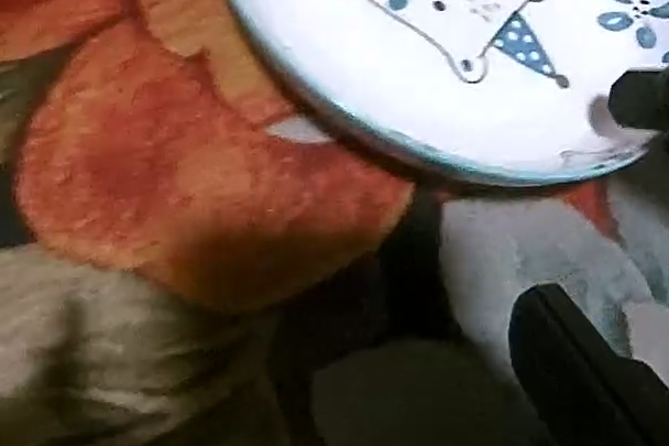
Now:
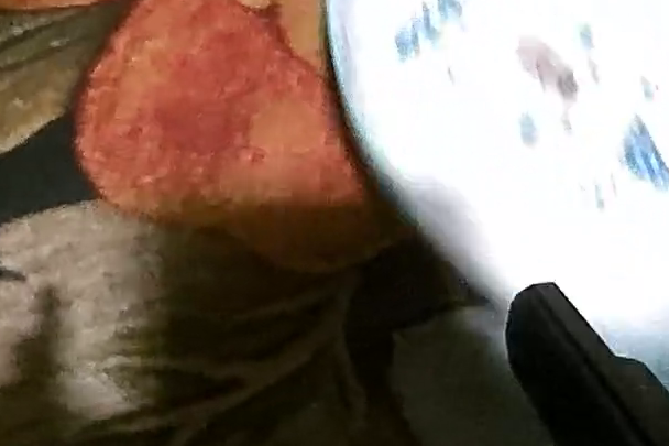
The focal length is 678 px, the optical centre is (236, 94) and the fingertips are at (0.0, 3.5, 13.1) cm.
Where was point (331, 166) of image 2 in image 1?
[255, 208]
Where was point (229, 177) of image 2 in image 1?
[156, 220]
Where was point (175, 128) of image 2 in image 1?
[106, 174]
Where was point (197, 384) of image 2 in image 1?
[125, 416]
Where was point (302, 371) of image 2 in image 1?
[223, 405]
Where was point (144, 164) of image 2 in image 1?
[77, 209]
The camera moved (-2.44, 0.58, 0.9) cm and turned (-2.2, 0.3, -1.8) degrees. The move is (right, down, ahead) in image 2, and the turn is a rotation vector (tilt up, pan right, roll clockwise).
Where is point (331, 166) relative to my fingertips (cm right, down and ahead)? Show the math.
Match in image 1: (255, 208)
Lens distortion: small
Corrected for the turn = (255, 208) rotated by (2.2, -0.3, 1.8) degrees = (248, 182)
Shift in x = 248 - 331 = -83 px
Pixels from centre = 248 - 236 = 12 px
Depth = (focal length * move right - pixels from centre * move ahead) / shift = (678 * (-2.44) - 12 * 0.9) / (-83) = (-1654.32 - 10.8) / (-83) = -1665.12 / (-83) = 20.1 cm
Right of the camera = (x - centre x) * depth / focal length = (331 - 236) * 20.1 / 678 = 2.8 cm
Down from the camera = (y - centre y) * depth / focal length = (166 - 94) * 20.1 / 678 = 2.1 cm
From the fingertips = (right, down, depth) - fingertips = (2.8, 2.1, 20.1) - (0.0, 3.5, 13.1) = (2.8, -1.4, 7.0) cm
Is that point where the fingertips would close? no
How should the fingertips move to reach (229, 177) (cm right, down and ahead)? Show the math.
Match in image 1: (156, 220)
Lens distortion: small
Corrected for the turn = (156, 220) rotated by (2.2, -0.3, 1.8) degrees = (149, 191)
Shift in x = 149 - 229 = -80 px
Pixels from centre = 149 - 236 = -87 px
Depth = (focal length * move right - pixels from centre * move ahead) / shift = (678 * (-2.44) - (-87) * 0.9) / (-80) = (-1654.32 - (-78.3)) / (-80) = -1576.02 / (-80) = 19.7 cm
Right of the camera = (x - centre x) * depth / focal length = (229 - 236) * 19.7 / 678 = -0.2 cm
Down from the camera = (y - centre y) * depth / focal length = (177 - 94) * 19.7 / 678 = 2.4 cm
From the fingertips = (right, down, depth) - fingertips = (-0.2, 2.4, 19.7) - (0.0, 3.5, 13.1) = (-0.2, -1.1, 6.6) cm
Is that point where the fingertips would close? no
